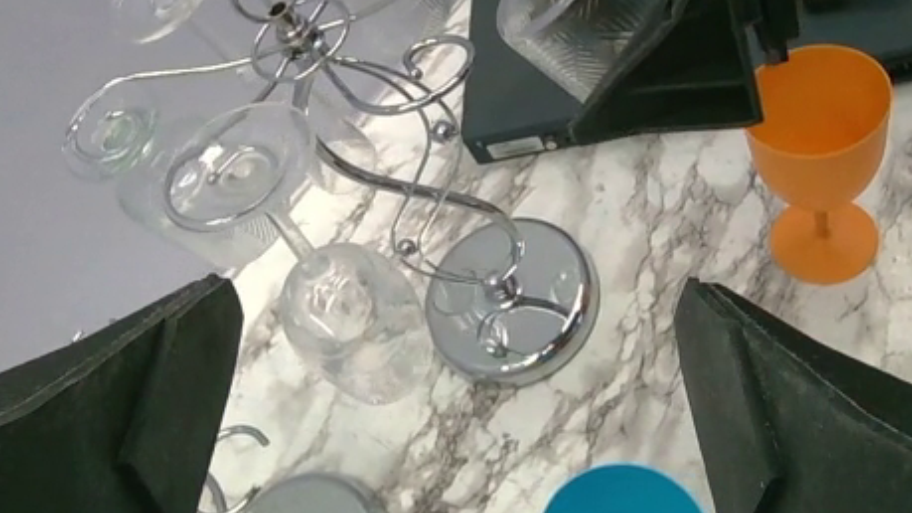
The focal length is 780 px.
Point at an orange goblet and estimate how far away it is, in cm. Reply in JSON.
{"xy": [827, 130], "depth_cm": 50.5}
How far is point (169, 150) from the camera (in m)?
0.358
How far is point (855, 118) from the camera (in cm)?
48.7
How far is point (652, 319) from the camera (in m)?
0.596
